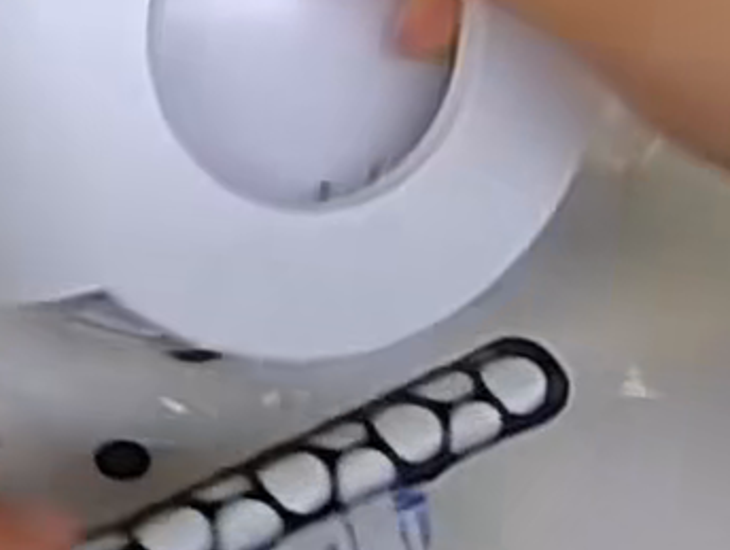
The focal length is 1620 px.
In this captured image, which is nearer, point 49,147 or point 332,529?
point 49,147

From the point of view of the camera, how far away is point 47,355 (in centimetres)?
29.1

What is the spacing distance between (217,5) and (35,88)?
0.114 ft

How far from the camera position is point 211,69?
232 millimetres

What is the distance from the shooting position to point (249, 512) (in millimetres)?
216

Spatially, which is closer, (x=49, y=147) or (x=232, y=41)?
(x=49, y=147)

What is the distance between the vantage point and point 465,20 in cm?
22.8

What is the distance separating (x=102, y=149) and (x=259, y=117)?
33 mm

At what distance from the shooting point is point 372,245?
0.223m

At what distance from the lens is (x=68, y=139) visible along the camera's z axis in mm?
208

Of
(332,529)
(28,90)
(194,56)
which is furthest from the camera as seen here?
(332,529)

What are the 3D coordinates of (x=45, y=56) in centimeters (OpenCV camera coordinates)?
(-4.1, -2.8, 20.5)

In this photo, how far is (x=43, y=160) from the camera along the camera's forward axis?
0.683 feet

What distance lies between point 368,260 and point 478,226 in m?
0.017

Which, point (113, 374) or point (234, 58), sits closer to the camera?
point (234, 58)

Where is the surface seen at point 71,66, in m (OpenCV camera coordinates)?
(-0.037, -0.027, 0.206)

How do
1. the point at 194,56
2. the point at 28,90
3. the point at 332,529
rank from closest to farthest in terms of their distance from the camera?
the point at 28,90, the point at 194,56, the point at 332,529

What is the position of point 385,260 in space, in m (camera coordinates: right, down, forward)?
(0.003, -0.002, 0.224)

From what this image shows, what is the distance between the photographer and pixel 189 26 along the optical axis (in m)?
0.230

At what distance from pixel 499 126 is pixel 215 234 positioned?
43mm

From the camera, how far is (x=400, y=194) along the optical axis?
8.83 inches

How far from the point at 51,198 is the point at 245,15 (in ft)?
0.136
